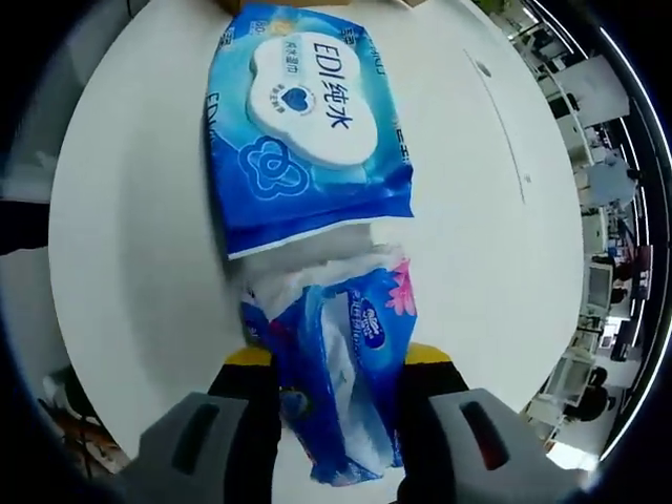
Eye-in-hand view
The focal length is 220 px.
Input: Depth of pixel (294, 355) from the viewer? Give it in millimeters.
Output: 77 millimeters, roughly.
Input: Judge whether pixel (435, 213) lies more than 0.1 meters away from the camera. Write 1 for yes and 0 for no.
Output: 1
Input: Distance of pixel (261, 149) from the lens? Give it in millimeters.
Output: 90 millimeters, roughly.
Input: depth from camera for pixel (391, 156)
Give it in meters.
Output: About 0.115 meters.
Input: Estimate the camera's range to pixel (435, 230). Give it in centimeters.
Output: Somewhere near 16.8 centimeters.
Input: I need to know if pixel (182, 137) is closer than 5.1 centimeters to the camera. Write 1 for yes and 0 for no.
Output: 0
